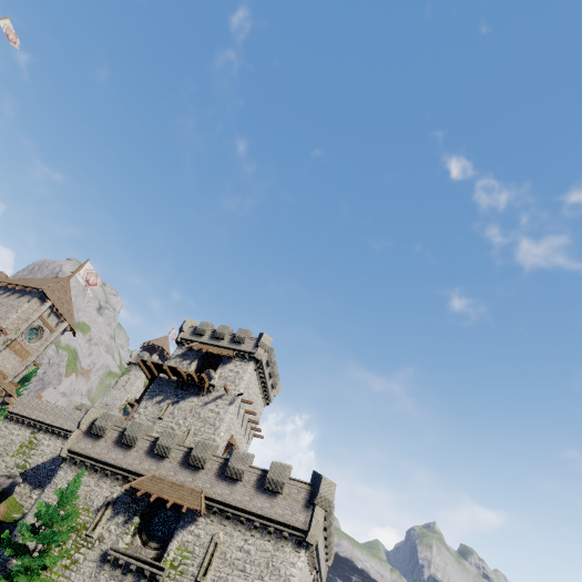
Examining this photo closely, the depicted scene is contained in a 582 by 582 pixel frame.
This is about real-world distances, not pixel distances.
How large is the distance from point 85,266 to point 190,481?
1318 inches

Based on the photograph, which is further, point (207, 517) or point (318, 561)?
point (318, 561)

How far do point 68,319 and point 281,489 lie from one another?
32.1m

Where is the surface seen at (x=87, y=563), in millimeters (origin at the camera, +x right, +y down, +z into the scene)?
(-13160, 17549, 21851)

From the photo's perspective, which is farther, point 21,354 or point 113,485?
point 21,354

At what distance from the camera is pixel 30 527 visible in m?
19.2

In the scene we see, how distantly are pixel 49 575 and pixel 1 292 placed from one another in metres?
29.2

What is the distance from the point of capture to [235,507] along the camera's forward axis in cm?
2327

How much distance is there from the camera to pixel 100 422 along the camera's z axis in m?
28.1

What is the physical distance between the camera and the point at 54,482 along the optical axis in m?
25.7

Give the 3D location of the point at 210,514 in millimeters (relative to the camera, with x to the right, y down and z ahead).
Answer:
(-5570, 15273, 23420)

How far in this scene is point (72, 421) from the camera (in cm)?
4348

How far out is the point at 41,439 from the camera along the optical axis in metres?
42.6

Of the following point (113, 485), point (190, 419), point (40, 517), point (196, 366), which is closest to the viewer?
point (40, 517)

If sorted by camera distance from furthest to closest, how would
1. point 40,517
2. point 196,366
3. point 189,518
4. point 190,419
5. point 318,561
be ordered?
point 196,366, point 190,419, point 318,561, point 189,518, point 40,517

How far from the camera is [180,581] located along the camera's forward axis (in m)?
20.8

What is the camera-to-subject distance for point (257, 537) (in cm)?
2226

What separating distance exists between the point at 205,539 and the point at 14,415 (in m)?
37.9

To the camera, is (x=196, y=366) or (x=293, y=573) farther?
(x=196, y=366)

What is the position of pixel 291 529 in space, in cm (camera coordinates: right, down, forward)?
(-6, 1538, 2221)

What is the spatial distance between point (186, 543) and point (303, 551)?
7.56m

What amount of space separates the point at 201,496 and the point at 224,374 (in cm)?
1538

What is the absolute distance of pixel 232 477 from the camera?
24467mm
